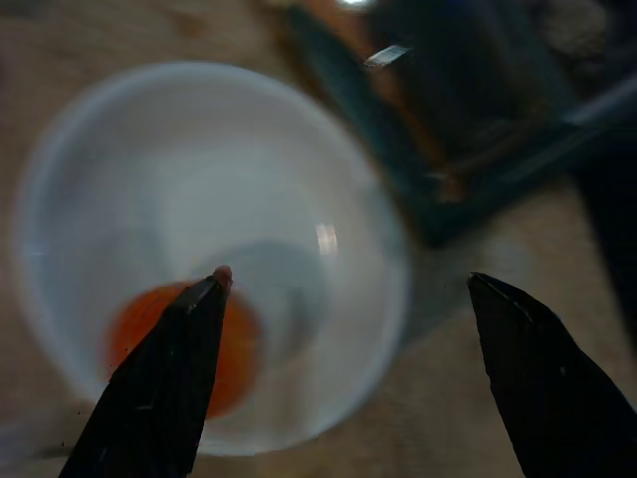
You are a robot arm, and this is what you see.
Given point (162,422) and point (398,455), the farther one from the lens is point (398,455).
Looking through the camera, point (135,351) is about 0.076m away.
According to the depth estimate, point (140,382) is 0.069m from the camera.
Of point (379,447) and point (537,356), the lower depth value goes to point (537,356).
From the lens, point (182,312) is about 0.083m away.
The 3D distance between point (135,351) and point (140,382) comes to 0.009m.
